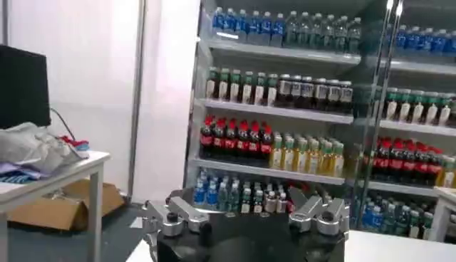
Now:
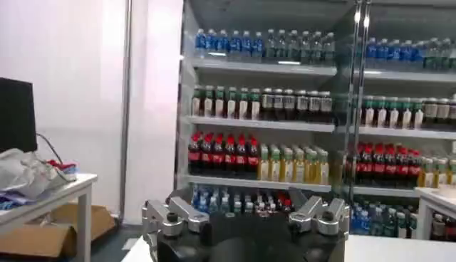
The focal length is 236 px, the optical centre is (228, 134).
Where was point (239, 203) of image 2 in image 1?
[248, 190]
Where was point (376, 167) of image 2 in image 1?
[393, 163]
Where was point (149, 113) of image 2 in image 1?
[161, 94]
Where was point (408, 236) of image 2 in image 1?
[420, 234]
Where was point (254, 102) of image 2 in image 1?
[270, 88]
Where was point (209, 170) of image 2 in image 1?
[221, 155]
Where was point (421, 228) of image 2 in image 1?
[436, 227]
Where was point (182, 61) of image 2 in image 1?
[199, 42]
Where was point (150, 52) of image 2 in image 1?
[165, 30]
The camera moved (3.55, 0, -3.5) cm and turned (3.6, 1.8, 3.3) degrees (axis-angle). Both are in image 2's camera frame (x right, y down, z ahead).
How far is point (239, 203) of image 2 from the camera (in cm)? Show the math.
In image 1: (248, 190)
Lens distortion: small
With the camera's turn undone = (248, 190) rotated by (-3.6, -1.8, -3.3) degrees = (244, 205)
Disparity in x = 244 - 239 = 5 px, too small to triangulate
Estimated depth: about 142.5 cm
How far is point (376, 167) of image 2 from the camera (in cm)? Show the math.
In image 1: (393, 163)
Lens distortion: small
With the camera's turn undone = (393, 163) rotated by (-3.6, -1.8, -3.3) degrees = (385, 168)
Disparity in x = 385 - 376 = 9 px, too small to triangulate
Estimated depth: about 140.2 cm
